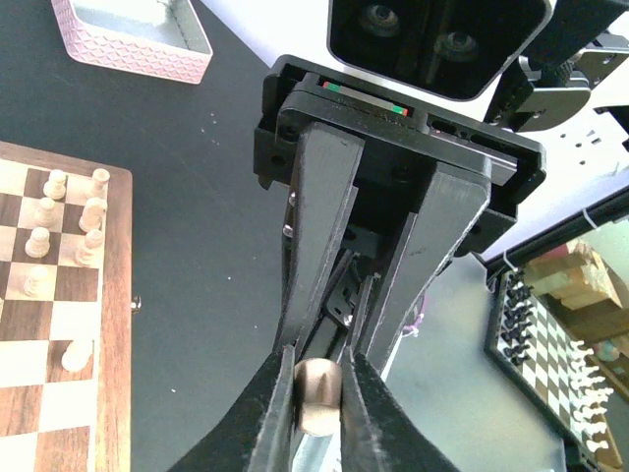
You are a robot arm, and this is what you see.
Q: Work out how far the spot at pixel (543,133) is from the camera's viewpoint. (Unit: inches)
A: 15.3in
Q: Let me know the depth of the spot at pixel (177,379). (Unit: inches)
A: 13.4in
Q: How much distance separates the camera from the spot at pixel (470,339) in inches?
A: 25.7in
Q: If I'm looking through this camera, how far away is the spot at pixel (349,292) in inches?
A: 20.1in
Q: Is the spot at pixel (28,321) out past 18in from the camera?
A: no
Q: At what distance from the camera does the spot at pixel (56,160) appear in inches?
A: 13.7in
